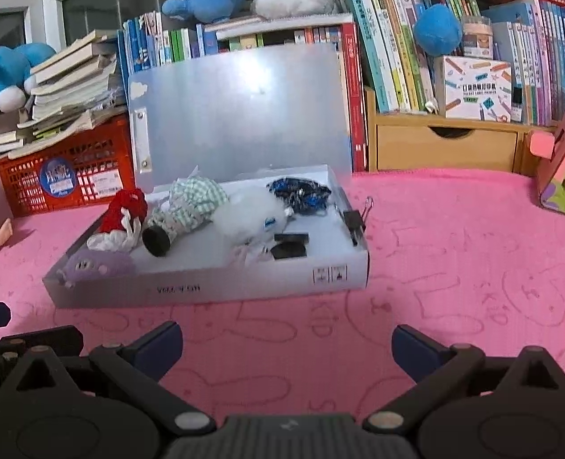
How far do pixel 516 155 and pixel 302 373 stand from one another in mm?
472

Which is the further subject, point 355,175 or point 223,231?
point 355,175

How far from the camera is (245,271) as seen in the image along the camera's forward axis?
24.5 cm

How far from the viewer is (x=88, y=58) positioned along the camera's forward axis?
40.6cm

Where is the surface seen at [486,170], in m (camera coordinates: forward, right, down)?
(0.425, 0.305, -0.093)

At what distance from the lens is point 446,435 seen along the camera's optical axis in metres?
0.046

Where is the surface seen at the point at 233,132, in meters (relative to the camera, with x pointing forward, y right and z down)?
(0.456, -0.071, -0.138)

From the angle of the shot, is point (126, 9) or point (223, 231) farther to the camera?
point (126, 9)

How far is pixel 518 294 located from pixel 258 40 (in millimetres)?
466

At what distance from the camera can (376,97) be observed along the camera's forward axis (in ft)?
1.541

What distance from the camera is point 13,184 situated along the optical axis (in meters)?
0.539

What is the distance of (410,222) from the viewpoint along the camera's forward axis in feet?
1.139

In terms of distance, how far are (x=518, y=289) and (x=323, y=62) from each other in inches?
15.07

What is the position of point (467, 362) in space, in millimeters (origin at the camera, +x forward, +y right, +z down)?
(72, 48, 34)

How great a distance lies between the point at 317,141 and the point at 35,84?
21.01 inches

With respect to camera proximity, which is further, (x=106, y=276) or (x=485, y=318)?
(x=106, y=276)

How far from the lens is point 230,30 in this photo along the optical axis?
1.404 ft

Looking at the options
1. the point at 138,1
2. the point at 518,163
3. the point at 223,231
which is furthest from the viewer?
the point at 138,1

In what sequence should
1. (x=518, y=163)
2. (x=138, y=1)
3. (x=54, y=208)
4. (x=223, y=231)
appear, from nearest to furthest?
1. (x=223, y=231)
2. (x=518, y=163)
3. (x=54, y=208)
4. (x=138, y=1)

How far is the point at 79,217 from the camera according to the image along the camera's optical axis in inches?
19.16

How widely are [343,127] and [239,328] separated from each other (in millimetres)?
326

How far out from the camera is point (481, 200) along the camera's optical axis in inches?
14.88

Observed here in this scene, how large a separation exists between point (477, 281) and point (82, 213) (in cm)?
58.4
